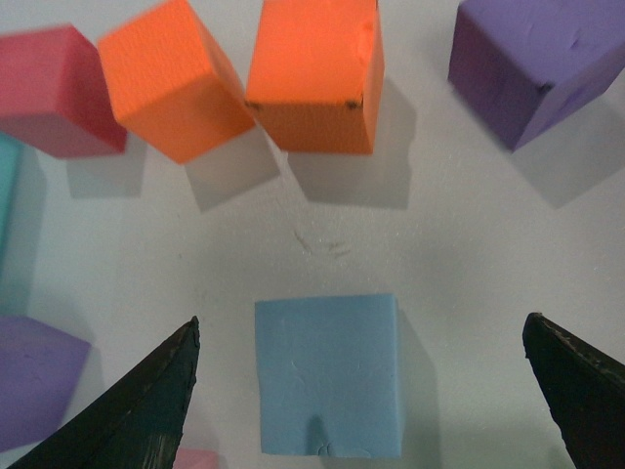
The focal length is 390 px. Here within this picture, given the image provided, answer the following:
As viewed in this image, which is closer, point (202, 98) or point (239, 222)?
point (202, 98)

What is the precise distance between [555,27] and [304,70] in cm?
11.0

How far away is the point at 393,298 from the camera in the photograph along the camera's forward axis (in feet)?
0.510

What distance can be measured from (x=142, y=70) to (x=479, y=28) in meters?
0.172

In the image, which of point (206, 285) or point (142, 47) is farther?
point (206, 285)

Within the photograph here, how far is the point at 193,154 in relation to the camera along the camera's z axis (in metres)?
0.264

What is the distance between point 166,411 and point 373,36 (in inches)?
7.14

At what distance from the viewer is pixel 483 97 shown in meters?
0.205

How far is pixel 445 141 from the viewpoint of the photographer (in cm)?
23.0

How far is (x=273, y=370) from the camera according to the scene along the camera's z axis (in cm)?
15.9

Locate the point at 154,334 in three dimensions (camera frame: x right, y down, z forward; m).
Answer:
(-0.103, 0.062, 0.252)

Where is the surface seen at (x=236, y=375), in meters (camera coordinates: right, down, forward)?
(-0.046, 0.082, 0.232)

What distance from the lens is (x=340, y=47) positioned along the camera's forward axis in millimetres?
188

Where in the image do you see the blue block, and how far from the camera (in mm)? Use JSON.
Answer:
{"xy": [329, 376], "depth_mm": 153}

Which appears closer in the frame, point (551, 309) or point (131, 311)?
point (551, 309)

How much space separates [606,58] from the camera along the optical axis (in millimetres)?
161

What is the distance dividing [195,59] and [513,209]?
190mm

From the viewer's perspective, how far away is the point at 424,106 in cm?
23.7
